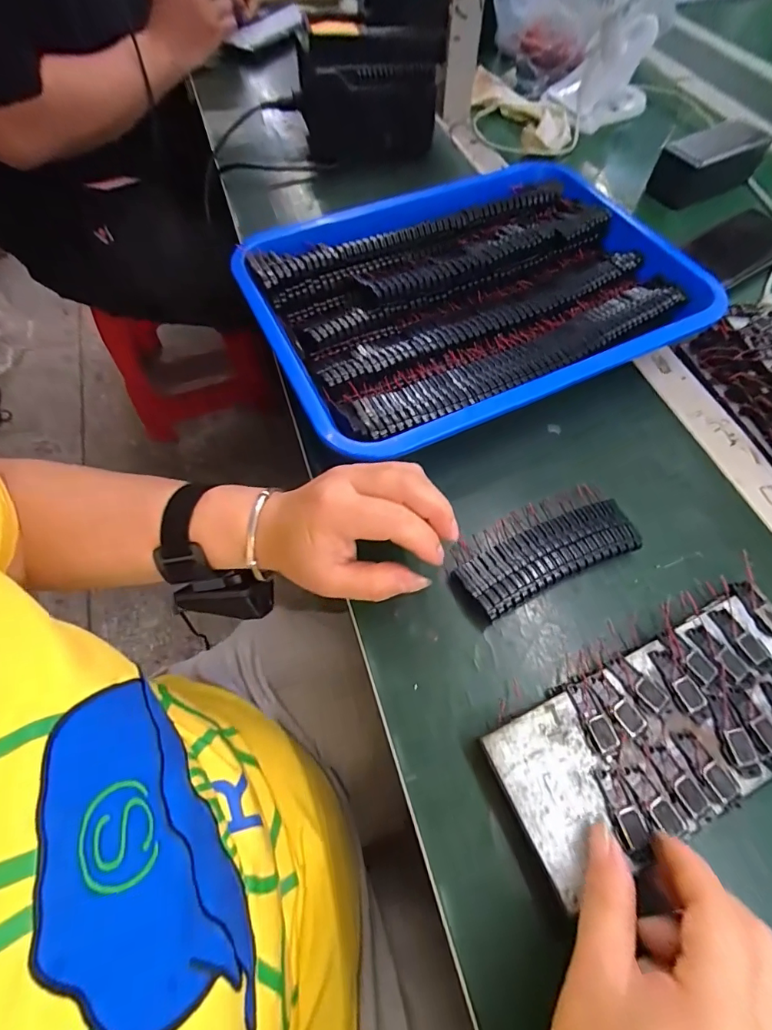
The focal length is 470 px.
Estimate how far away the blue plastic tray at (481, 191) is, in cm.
41.0
